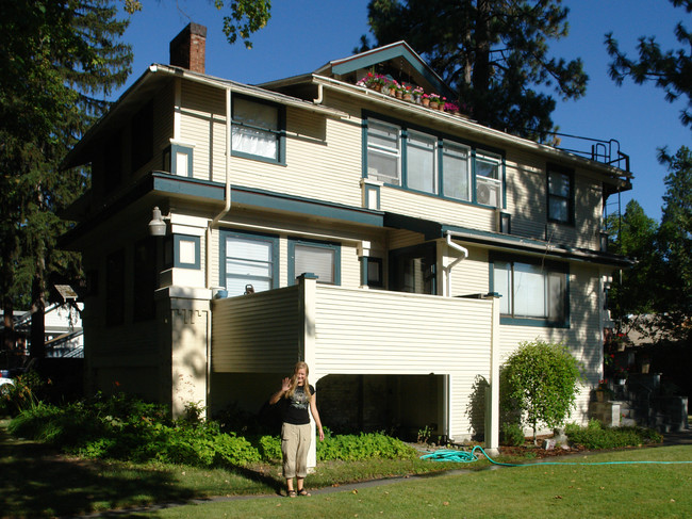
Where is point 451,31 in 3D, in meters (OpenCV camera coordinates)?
(4.14, -8.89, 27.64)

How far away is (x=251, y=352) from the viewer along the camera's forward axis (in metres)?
12.3

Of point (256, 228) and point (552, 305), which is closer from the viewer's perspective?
point (256, 228)

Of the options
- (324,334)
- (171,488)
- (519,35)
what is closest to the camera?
(171,488)

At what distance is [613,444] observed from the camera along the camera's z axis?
15.4 m

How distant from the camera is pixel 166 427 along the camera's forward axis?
12.0 m

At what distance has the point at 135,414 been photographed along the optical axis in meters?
12.6

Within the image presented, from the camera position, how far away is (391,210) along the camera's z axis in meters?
16.2

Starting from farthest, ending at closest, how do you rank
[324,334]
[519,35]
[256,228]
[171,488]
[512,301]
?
[519,35]
[512,301]
[256,228]
[324,334]
[171,488]

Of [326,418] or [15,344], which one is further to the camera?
[15,344]

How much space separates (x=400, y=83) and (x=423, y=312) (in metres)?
8.45

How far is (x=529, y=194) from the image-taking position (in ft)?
62.4

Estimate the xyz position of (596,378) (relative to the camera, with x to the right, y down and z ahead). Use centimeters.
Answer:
(666, 317, 1881)

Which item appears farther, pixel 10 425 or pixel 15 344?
pixel 15 344

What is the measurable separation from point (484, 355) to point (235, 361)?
4896mm

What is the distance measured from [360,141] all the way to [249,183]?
3172 mm

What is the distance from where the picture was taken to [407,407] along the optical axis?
1568 cm

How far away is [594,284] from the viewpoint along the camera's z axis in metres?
19.3

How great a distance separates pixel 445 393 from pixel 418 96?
7668 mm

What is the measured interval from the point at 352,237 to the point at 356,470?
19.1 ft

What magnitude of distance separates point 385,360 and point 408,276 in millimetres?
4203

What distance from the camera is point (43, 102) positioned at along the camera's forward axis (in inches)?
689

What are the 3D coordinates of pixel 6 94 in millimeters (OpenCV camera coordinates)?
(-9420, -4584, 19672)
